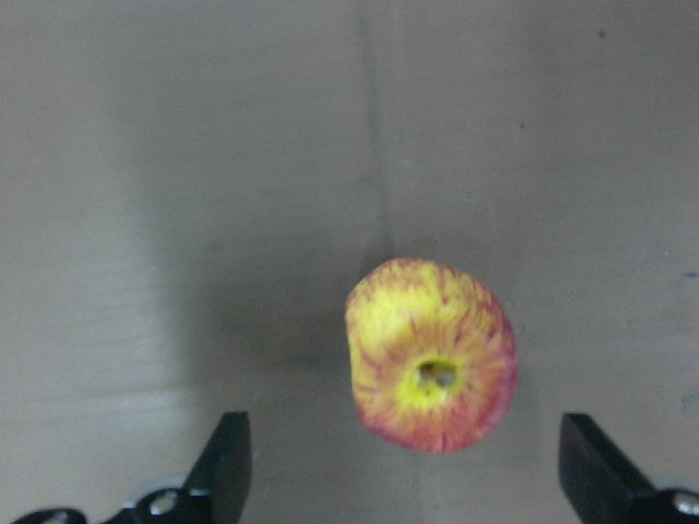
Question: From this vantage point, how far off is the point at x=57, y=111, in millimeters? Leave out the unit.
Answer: 211

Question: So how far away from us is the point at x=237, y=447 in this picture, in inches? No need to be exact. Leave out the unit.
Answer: 5

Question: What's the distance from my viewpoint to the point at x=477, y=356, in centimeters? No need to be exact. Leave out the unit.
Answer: 17

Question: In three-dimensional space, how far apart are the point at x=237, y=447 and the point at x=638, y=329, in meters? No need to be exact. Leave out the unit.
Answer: 0.19

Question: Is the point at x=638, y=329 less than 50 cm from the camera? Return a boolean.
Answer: True

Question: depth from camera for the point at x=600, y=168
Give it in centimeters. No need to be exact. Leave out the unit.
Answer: 22

